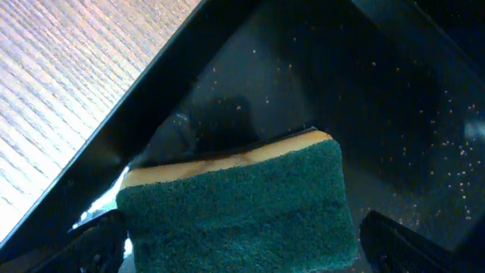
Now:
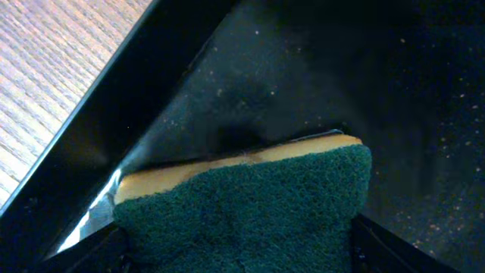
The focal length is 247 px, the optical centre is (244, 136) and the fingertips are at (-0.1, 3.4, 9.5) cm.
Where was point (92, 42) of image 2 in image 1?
[114, 52]
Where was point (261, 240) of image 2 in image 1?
[254, 222]
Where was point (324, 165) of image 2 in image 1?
[302, 162]
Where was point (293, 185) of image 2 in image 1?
[279, 180]
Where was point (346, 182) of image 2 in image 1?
[321, 172]
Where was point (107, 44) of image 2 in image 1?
[127, 55]
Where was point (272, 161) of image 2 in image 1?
[261, 162]
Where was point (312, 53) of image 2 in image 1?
[300, 70]
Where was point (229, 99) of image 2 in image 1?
[226, 108]
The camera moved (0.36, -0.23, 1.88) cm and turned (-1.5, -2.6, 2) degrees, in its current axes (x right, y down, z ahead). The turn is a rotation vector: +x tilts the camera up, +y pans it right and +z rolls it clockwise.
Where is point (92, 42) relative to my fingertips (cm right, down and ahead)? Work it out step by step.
Same point in image 1: (114, 52)
Lens distortion: small
Corrected for the turn = (114, 52) rotated by (1.5, 2.6, -2) degrees = (124, 51)
Disparity in x = 124 - 92 = 32 px
Pixels from centre = 124 - 244 = -120 px
Depth = (focal length * move right - pixels from centre * move ahead) / disparity = (247 * 0.36 - (-120) * 1.88) / 32 = (88.92 - (-225.6)) / 32 = 314.52 / 32 = 9.8 cm
Right of the camera = (x - centre x) * depth / focal length = (92 - 244) * 9.8 / 247 = -6.0 cm
Down from the camera = (y - centre y) * depth / focal length = (42 - 136) * 9.8 / 247 = -3.7 cm
From the fingertips = (right, down, depth) - fingertips = (-6.0, -3.7, 9.8) - (-0.1, 3.4, 9.5) = (-5.9, -7.1, 0.3) cm
If I closed now, would that point be between the fingertips? no
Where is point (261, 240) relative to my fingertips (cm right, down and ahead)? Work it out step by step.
Same point in image 1: (254, 222)
Lens distortion: small
Corrected for the turn = (254, 222) rotated by (1.5, 2.6, -2) degrees = (268, 214)
Disparity in y = 214 - 240 = -26 px
Pixels from centre = 214 - 136 = 78 px
Depth = (focal length * move down - pixels from centre * move ahead) / disparity = (247 * (-0.23) - 78 * 1.88) / (-26) = (-56.81 - 146.64) / (-26) = -203.45 / (-26) = 7.8 cm
Right of the camera = (x - centre x) * depth / focal length = (261 - 244) * 7.8 / 247 = 0.5 cm
Down from the camera = (y - centre y) * depth / focal length = (240 - 136) * 7.8 / 247 = 3.3 cm
From the fingertips = (right, down, depth) - fingertips = (0.5, 3.3, 7.8) - (-0.1, 3.4, 9.5) = (0.6, -0.1, -1.7) cm
If I closed now, would that point be between the fingertips? yes
